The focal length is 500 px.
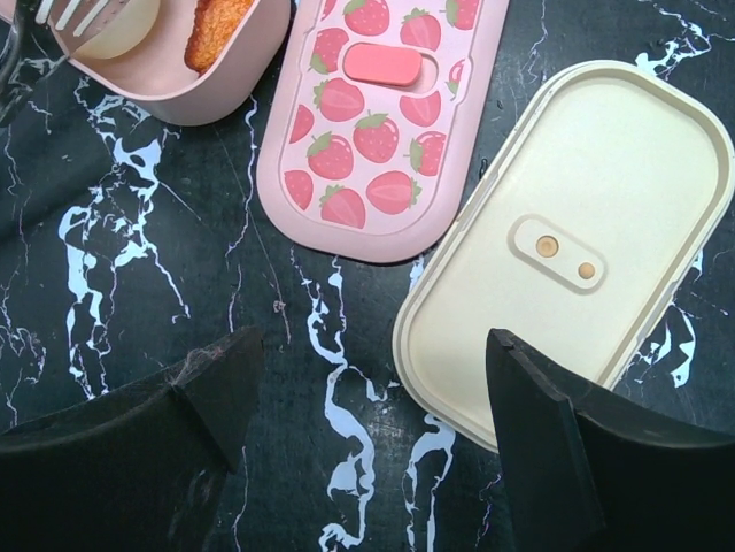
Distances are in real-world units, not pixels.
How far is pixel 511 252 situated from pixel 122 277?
202 mm

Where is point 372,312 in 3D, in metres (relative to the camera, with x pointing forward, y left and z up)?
(0.247, -0.003, -0.018)

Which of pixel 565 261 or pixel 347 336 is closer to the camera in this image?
pixel 565 261

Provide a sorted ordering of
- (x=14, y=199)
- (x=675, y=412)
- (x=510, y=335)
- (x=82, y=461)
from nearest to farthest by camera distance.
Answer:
(x=82, y=461) → (x=510, y=335) → (x=675, y=412) → (x=14, y=199)

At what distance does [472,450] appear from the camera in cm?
23.5

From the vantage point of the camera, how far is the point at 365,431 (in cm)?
24.4

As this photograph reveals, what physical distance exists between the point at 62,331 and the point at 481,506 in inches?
9.27

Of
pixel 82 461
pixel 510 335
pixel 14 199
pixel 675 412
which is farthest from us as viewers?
pixel 14 199

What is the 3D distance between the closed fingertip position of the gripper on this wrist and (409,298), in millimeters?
88

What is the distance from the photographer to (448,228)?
23.8 cm

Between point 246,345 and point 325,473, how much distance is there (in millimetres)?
137

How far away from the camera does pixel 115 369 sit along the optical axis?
26.8 centimetres

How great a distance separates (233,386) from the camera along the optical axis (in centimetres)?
12.5

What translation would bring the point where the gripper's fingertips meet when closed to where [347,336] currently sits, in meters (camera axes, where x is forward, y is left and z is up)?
(0.099, 0.011, -0.011)

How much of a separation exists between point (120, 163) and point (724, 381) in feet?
1.054

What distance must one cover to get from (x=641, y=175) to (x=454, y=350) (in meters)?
0.120

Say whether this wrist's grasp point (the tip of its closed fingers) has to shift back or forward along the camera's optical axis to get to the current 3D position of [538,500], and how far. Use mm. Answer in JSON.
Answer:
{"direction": "back", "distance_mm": 55}

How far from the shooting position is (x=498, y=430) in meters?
0.128

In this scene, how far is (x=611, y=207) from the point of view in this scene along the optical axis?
226 millimetres

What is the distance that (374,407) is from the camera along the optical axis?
0.244 m

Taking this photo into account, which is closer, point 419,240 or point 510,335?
point 510,335

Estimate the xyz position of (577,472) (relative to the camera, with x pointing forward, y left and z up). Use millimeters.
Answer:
(74, -32, -30)

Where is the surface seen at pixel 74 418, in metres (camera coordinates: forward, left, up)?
(0.083, 0.048, -0.023)

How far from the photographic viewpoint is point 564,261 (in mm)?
226

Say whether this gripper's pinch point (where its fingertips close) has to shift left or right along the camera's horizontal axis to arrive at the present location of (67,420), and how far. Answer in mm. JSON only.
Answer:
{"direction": "left", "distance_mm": 49}

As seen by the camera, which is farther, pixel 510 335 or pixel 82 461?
pixel 510 335

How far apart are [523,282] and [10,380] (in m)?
0.275
